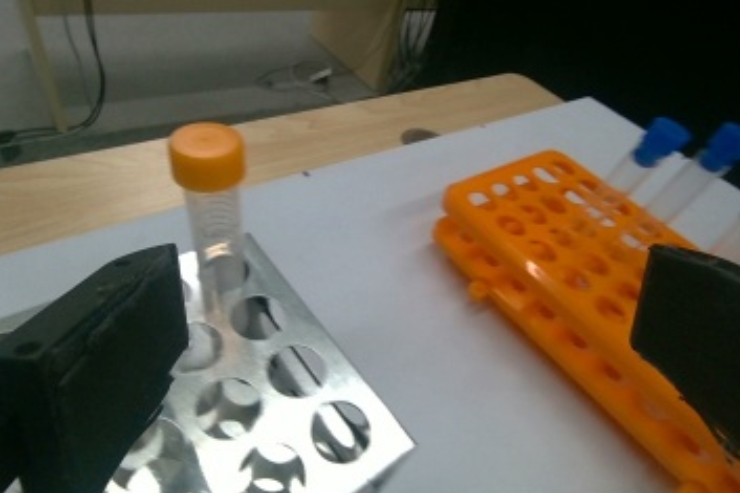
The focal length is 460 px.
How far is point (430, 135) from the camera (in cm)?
44.8
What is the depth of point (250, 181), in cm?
34.8
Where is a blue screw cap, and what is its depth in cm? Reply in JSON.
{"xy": [665, 139], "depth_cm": 20.5}
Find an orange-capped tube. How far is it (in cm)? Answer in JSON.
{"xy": [208, 156], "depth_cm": 12.2}
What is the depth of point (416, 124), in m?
0.456
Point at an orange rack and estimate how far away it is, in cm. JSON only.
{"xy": [548, 248], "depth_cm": 25.4}
